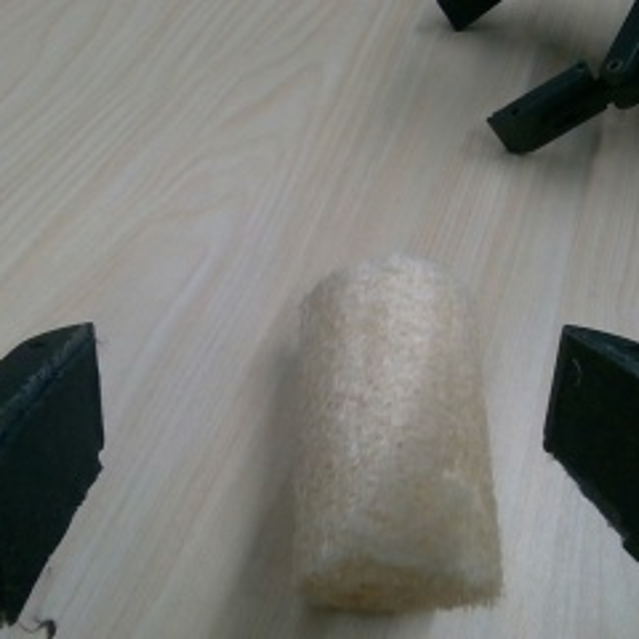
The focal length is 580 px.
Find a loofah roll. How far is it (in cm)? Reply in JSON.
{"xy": [398, 547], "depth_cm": 11.5}
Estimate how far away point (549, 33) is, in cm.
30.2
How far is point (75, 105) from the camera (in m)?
0.256
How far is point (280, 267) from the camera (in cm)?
21.2
